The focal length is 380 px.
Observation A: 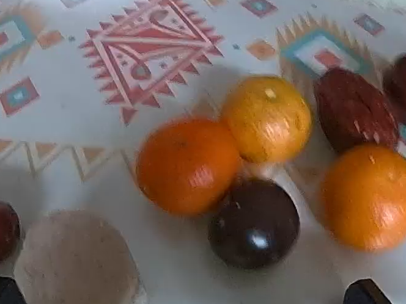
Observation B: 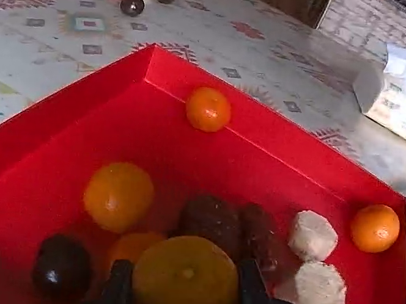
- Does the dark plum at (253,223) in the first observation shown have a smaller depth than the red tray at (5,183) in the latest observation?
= yes
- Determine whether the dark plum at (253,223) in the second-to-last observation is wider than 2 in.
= no
